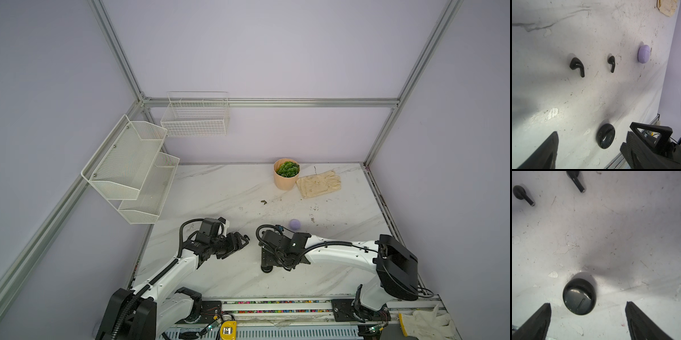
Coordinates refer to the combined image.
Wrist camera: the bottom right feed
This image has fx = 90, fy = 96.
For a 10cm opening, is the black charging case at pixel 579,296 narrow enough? yes
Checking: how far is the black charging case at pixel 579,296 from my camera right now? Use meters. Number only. 0.126
